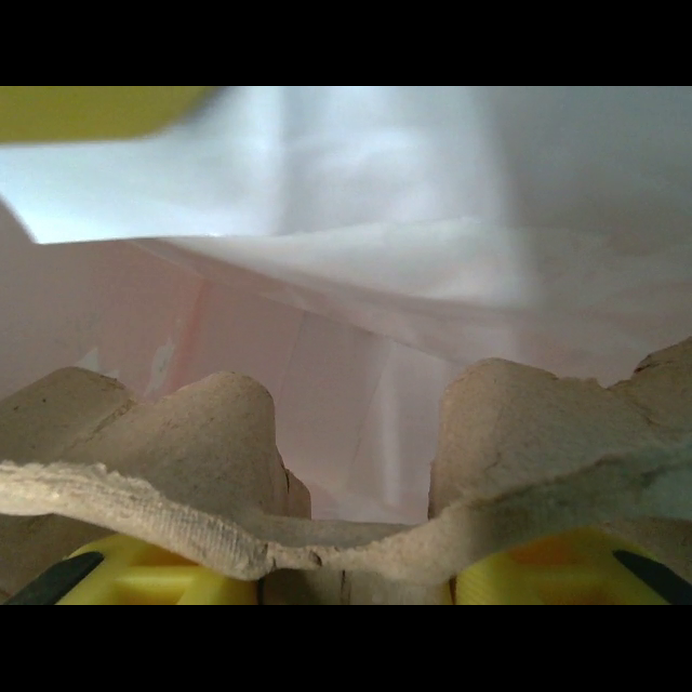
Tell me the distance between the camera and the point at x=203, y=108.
50 mm.
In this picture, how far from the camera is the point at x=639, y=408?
62 mm.
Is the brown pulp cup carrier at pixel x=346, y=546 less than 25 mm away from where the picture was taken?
No.
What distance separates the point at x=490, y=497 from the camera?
51 mm.
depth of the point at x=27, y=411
66 mm.
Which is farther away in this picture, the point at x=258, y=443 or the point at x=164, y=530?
The point at x=258, y=443.
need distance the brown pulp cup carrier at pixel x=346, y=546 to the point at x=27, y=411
54 mm.
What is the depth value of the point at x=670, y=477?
55 mm.
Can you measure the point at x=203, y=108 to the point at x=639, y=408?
72 mm.
